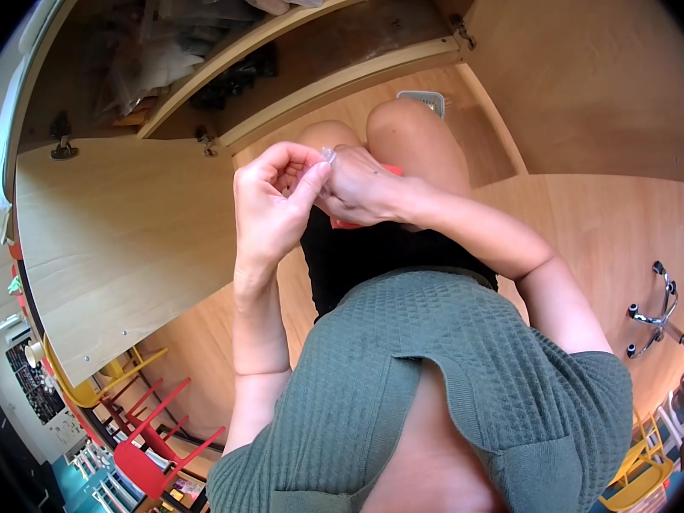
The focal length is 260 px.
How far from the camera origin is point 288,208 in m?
0.208

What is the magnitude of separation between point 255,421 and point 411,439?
0.599ft

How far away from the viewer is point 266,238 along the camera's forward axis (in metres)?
0.210

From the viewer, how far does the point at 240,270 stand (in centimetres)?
23.0

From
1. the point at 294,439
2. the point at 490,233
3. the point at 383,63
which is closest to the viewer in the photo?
the point at 294,439

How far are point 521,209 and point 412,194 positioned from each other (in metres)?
0.595

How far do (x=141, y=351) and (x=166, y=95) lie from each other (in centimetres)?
150.3

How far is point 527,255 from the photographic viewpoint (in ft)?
0.813

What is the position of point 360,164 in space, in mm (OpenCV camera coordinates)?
(19, -96, 264)

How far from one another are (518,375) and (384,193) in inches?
8.16

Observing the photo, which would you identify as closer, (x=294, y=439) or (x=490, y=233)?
(x=294, y=439)

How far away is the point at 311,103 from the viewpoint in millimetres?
671

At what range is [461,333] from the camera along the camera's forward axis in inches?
8.21

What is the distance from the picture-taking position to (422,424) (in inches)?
6.14

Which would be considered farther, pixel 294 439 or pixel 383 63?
pixel 383 63

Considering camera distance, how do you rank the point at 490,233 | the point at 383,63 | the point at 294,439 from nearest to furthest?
1. the point at 294,439
2. the point at 490,233
3. the point at 383,63

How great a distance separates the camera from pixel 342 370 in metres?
0.218

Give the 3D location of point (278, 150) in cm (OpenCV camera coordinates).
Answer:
(-5.5, -9.1, 20.9)

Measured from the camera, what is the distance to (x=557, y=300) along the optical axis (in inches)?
7.63

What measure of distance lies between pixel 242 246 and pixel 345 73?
63.9 cm

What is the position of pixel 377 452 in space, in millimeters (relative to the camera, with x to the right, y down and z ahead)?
(22, 130, 137)

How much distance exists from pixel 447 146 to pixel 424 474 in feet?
1.262

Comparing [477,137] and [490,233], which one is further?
[477,137]
